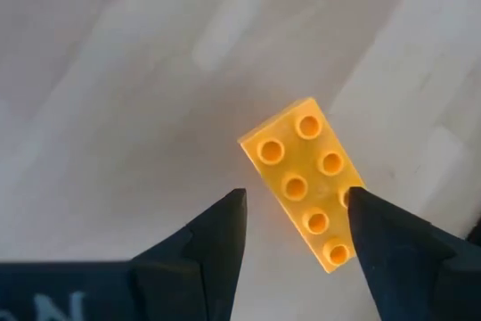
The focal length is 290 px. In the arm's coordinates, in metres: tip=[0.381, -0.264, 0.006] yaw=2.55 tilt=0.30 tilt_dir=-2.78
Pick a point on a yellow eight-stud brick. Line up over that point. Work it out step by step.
Yellow eight-stud brick: pixel (307, 181)
Going straight down, the gripper lands at: (295, 208)
Error right in the picture ≈ 0.005 m
Error up in the picture ≈ 0.011 m
Picture right, in the arm's axes = (cos(yaw), sin(yaw)) = (cos(2.55), sin(2.55)) = (-0.830, 0.558)
Picture up, in the arm's axes = (-sin(yaw), cos(yaw)) = (-0.558, -0.830)
Move = error right × picture right + error up × picture up = 0.005 × (-0.830, 0.558) + 0.011 × (-0.558, -0.830) = (-0.010, -0.006) m
Target = tip + move = (0.381, -0.264) + (-0.010, -0.006) = (0.371, -0.270) m
Distance to move = √((-0.010)² + (-0.006)²) = 0.012 m
Lined up to begin with (within 0.02 m)? 0.012 < 0.02, so yes
